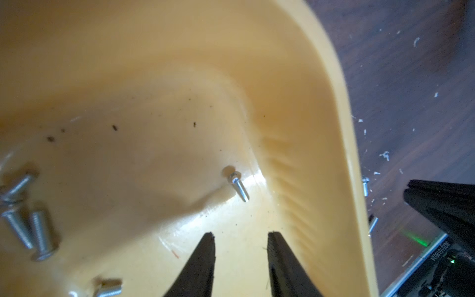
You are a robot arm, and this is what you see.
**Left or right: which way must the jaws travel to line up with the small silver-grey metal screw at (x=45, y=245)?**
left

